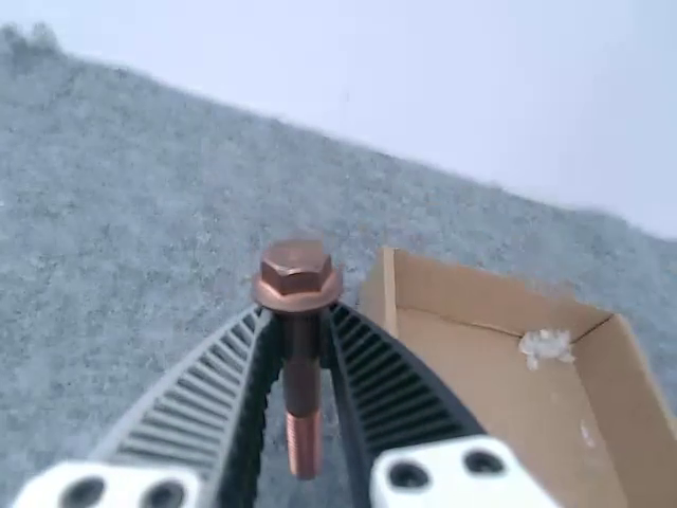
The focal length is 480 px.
Between the spot at pixel column 673, row 380 and the copper bolt at column 298, row 276, what's the distance?
A: 337 millimeters
B: 610 millimeters
-> A
From where this photo was taken, how far away is the copper bolt at column 298, row 276?
A: 102 millimeters
B: 171 millimeters
C: 61 millimeters
-> A
How far does the camera sit from the spot at pixel column 673, row 380?
A: 477 millimeters
B: 697 millimeters
C: 1019 millimeters
D: 326 millimeters
-> D
If I drew a straight line from the spot at pixel column 582, row 61 to the spot at pixel column 234, row 18, how long would it be?
A: 116 millimeters
B: 248 millimeters
C: 170 millimeters
D: 79 millimeters
-> B
Depth of the spot at pixel column 582, row 61 minus depth of the spot at pixel column 577, row 366?
A: 24 millimeters
B: 49 millimeters
-> B
How far away does the spot at pixel column 187, row 337 sit from the point where this was shot?
A: 228 millimeters
B: 925 millimeters
C: 459 millimeters
D: 1864 millimeters
-> A
